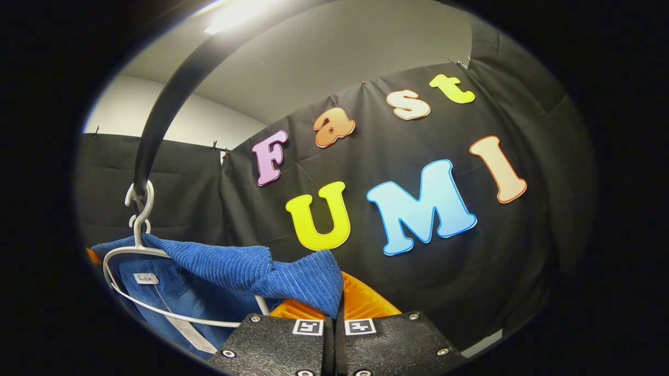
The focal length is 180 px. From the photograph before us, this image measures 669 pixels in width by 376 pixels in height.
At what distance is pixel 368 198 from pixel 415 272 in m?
0.40

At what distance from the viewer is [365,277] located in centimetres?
62.3

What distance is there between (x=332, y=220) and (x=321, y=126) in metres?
0.60

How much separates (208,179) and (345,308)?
135.5 centimetres

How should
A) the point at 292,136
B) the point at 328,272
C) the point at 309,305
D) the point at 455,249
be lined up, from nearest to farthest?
the point at 309,305
the point at 328,272
the point at 455,249
the point at 292,136

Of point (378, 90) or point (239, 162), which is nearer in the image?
point (378, 90)

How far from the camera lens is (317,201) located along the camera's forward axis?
85.5 centimetres

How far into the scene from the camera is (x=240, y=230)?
2.961 feet

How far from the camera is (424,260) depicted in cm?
55.6

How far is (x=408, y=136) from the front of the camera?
28.59 inches

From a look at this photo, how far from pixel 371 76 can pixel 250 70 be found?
182.8 centimetres

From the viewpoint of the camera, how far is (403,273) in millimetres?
568

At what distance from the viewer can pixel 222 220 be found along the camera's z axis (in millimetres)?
991

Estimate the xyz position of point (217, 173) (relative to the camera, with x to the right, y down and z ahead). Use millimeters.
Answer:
(-912, -138, 1154)

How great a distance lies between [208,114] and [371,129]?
2.06 m

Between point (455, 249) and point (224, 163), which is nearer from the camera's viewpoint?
point (455, 249)

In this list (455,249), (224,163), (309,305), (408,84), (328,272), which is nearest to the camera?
(309,305)

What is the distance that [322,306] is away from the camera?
3.40 inches

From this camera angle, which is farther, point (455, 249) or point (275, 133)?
point (275, 133)

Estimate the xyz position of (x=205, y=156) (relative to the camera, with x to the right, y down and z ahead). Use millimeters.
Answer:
(-1024, -295, 1100)

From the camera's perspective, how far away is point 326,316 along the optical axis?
0.08 m

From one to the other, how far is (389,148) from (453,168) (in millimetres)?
306

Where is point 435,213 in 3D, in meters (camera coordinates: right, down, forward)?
(0.394, 0.109, 0.601)
